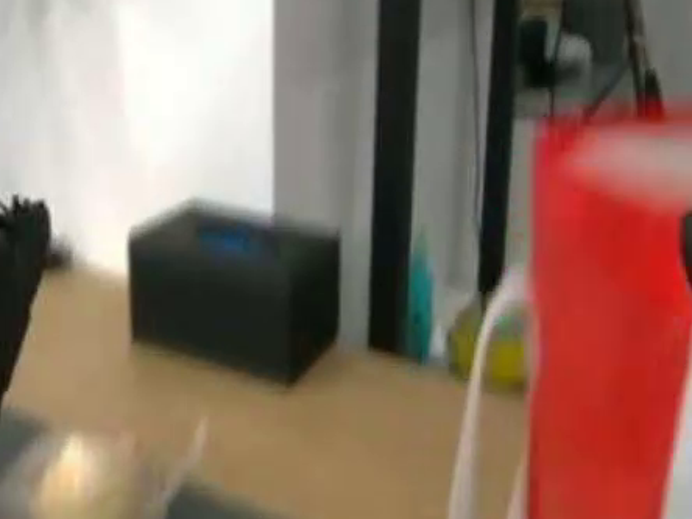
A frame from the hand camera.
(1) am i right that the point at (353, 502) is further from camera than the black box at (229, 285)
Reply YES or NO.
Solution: NO.
